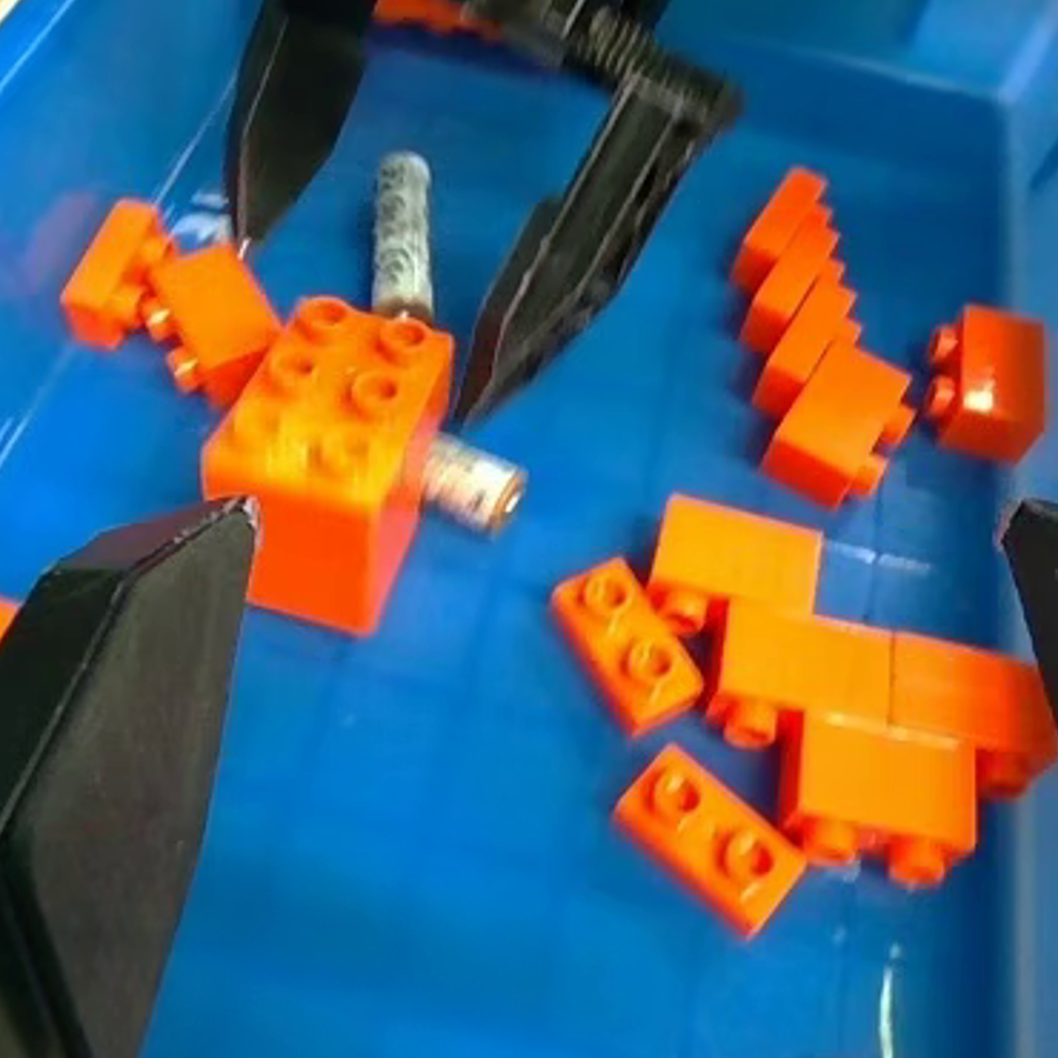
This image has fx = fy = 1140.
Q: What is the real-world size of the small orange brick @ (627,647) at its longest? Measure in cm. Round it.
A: 3cm
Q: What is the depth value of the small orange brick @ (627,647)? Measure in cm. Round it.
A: 19cm
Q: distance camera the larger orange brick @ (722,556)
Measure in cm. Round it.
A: 20cm
